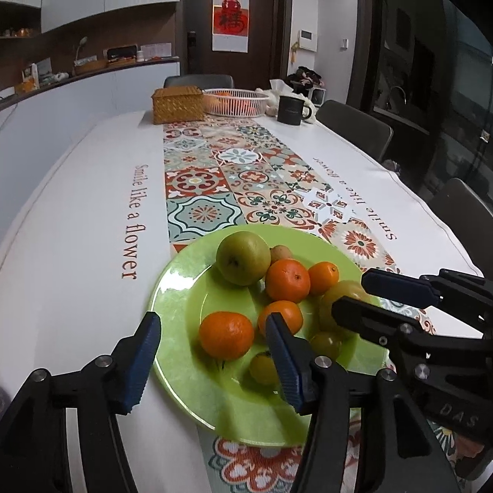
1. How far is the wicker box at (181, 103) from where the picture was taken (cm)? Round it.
58 cm
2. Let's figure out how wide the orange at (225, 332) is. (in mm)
39 mm
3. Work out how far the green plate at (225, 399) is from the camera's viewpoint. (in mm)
143 mm
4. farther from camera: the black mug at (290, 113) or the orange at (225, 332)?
the black mug
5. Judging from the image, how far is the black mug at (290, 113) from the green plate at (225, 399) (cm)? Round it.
79 cm
